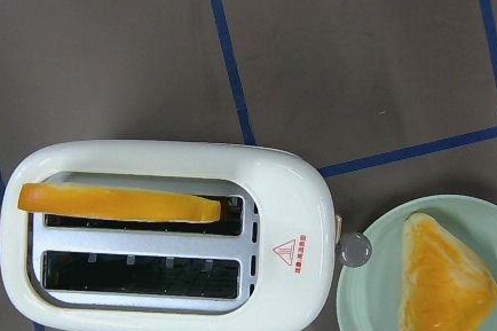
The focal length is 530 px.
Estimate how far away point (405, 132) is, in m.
0.50
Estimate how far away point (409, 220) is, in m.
0.49
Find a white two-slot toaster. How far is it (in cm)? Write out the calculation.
Pixel: (245, 276)
Opposite edges: (1, 231), (333, 249)
Span in the image = sqrt((333 - 1)^2 + (249 - 231)^2) = 332 px
Physical span ≈ 21.9 cm
Distance from the camera = focal length * physical span / span in the image = 530 * 21.9 / 332 = 35.0 cm
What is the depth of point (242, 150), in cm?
35.0
